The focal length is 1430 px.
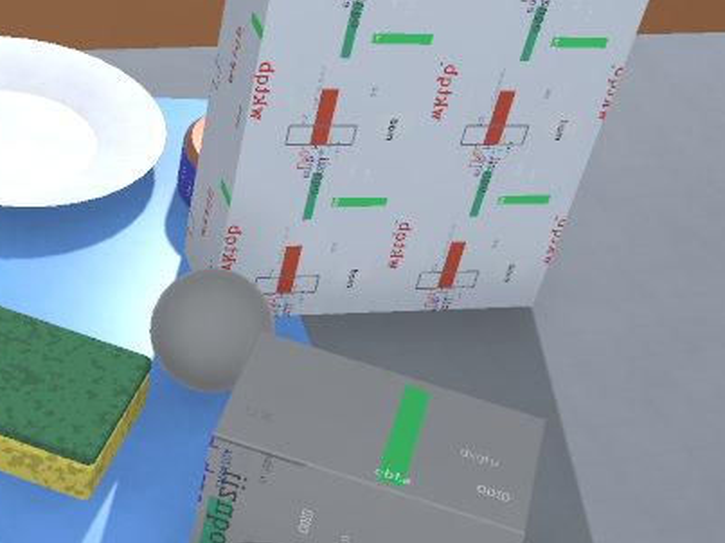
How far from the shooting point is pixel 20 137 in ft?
2.554

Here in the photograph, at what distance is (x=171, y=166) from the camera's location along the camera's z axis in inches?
31.29

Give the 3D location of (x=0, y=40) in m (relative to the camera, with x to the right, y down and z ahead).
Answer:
(-0.211, -0.136, 0.829)

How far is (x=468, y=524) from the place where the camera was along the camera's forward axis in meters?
0.522

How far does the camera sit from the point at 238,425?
53.0 cm

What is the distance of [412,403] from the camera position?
0.562m

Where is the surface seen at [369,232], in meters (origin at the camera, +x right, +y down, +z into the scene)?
(0.003, -0.019, 0.692)

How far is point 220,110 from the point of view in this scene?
66.5cm

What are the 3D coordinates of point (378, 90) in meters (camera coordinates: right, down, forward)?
(0.007, -0.080, 0.641)

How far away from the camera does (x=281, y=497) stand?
0.535 meters

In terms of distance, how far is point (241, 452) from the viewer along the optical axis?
0.526 meters

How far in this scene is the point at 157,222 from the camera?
2.461 feet
